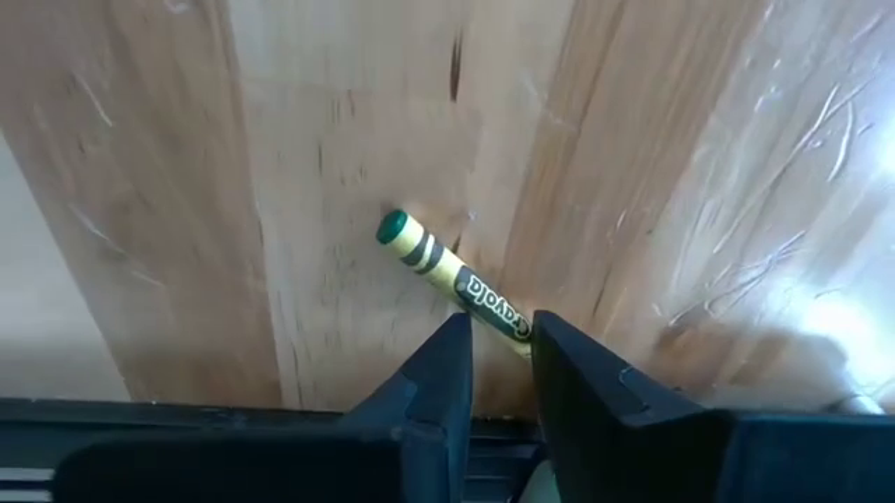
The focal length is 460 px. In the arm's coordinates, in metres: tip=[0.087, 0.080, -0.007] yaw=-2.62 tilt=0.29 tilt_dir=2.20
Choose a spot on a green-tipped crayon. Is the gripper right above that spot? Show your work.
Green-tipped crayon: at (455, 274)
Going straight down, the gripper lands at: (501, 327)
Error right in the image ≈ -0.011 m
Error up in the image ≈ 0.017 m
Image right, in the arm's axes = (cos(yaw), sin(yaw)) = (cos(-2.62), sin(-2.62)) = (-0.867, -0.498)
Image up, in the arm's axes = (-sin(yaw), cos(yaw)) = (0.498, -0.867)
Move = error right * image right + error up * image up = -0.011 * (-0.867, -0.498) + 0.017 * (0.498, -0.867) = (0.018, -0.009) m
Target = tip + move = (0.087, 0.080) + (0.018, -0.009) = (0.105, 0.071) m
Distance to move = sqrt(0.018^2 + (-0.009)^2) = 0.02012 m
Lined up (within 0.02 m)? 0.02012 >= 0.02, so no
